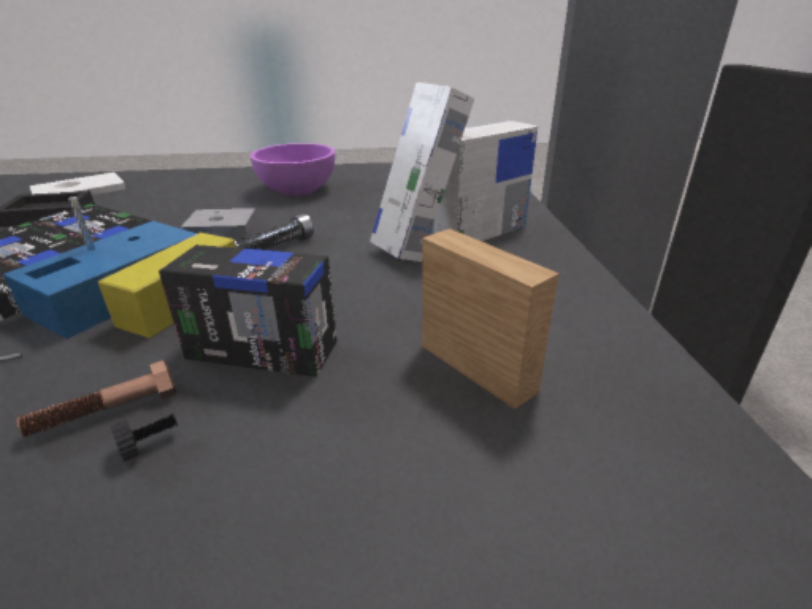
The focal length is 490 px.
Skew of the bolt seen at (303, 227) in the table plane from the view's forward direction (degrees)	43
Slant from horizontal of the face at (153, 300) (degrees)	90
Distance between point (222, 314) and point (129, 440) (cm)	8.4
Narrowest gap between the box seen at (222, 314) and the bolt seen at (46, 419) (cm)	2.0
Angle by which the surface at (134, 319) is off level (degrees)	90
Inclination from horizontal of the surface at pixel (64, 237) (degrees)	0
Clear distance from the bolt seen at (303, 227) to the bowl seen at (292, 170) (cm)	10.0
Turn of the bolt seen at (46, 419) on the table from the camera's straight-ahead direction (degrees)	57
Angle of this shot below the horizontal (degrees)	31
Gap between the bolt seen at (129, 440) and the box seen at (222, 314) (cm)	5.6
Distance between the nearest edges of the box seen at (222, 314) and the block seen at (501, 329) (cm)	5.8
